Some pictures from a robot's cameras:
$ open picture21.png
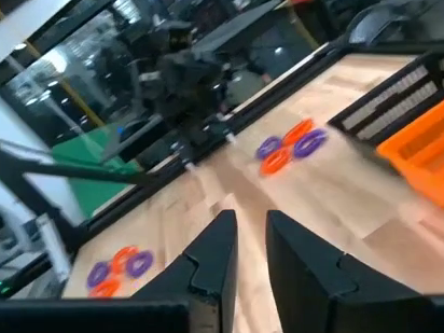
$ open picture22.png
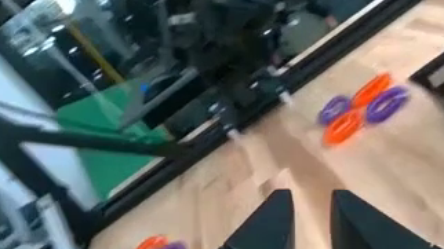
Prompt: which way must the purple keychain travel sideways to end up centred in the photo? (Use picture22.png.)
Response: left

